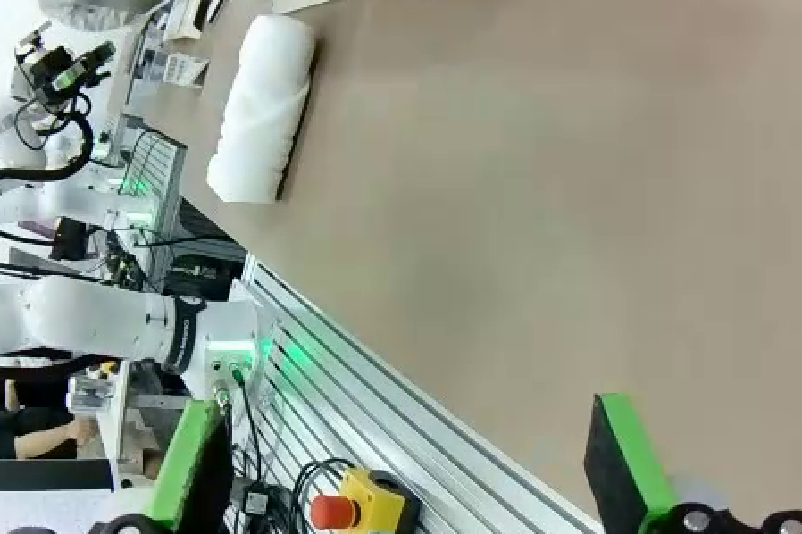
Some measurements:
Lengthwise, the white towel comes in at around 0.209 m.
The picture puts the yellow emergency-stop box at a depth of 0.646 m.
